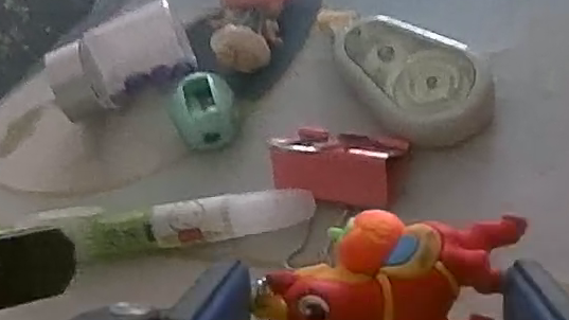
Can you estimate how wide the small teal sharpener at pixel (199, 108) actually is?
Roughly 30 mm
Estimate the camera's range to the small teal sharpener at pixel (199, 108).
Roughly 346 mm
